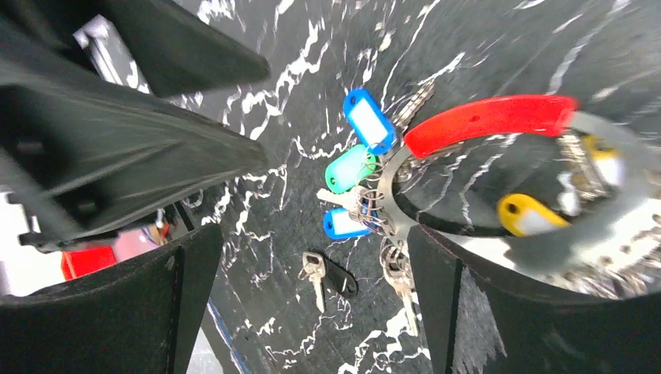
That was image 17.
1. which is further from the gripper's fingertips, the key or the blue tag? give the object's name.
the key
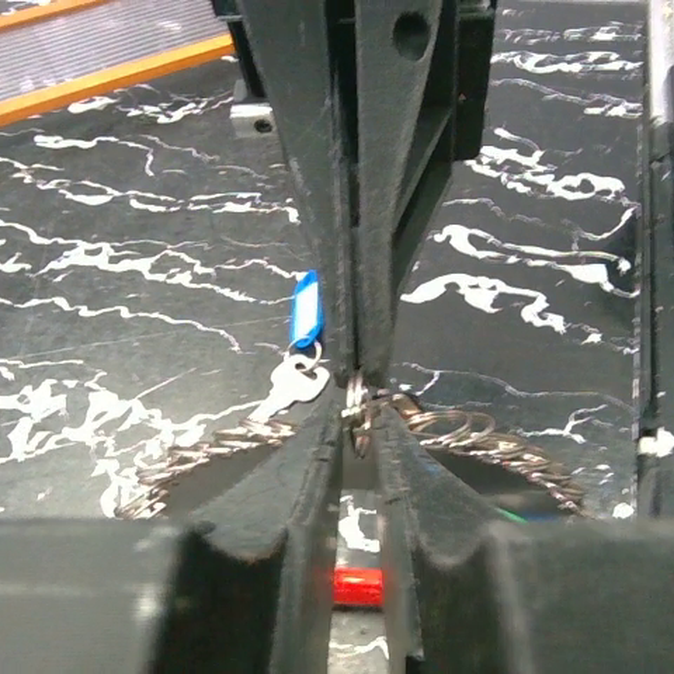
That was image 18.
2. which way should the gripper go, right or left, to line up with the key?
left
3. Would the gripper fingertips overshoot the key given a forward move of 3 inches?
no
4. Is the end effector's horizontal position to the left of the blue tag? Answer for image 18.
no
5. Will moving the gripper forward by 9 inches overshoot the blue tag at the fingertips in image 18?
yes
